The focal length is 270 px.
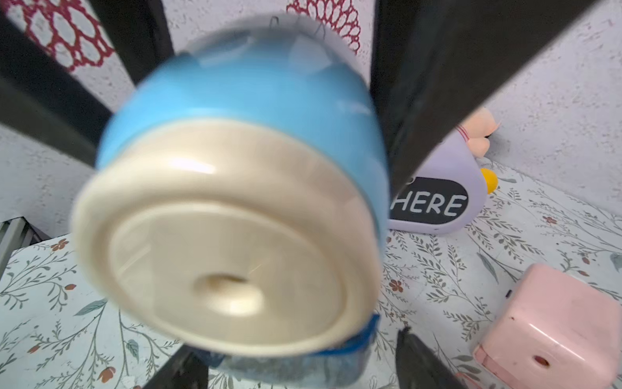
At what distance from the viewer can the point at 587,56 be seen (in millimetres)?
386

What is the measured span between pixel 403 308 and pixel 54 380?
0.992 ft

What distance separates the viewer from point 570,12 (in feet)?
0.098

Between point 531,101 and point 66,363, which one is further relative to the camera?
point 531,101

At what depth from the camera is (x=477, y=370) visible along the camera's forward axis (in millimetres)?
215

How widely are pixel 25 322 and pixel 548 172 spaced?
0.719 meters

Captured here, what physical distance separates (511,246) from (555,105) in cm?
25.9

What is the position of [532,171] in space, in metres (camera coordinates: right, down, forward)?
(0.388, -0.037, 0.477)

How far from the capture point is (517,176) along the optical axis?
0.447 m

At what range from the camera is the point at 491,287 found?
277mm

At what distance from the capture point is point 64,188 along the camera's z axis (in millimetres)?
368

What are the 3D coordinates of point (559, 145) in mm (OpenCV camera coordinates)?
(397, -73, 437)

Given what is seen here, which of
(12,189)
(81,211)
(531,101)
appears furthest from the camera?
(531,101)

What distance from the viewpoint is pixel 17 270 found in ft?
0.935

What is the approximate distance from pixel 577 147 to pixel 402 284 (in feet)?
1.232

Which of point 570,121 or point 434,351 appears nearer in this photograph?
point 434,351

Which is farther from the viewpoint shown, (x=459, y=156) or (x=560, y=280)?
(x=459, y=156)

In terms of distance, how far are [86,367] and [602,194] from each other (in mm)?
666

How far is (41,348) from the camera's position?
0.221 metres

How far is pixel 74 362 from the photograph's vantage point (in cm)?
21.3

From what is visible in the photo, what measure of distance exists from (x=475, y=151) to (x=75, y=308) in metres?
0.531

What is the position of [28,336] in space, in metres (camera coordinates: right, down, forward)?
(-0.256, 0.120, 0.228)

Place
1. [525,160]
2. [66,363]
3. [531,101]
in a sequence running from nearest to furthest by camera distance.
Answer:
[66,363]
[531,101]
[525,160]
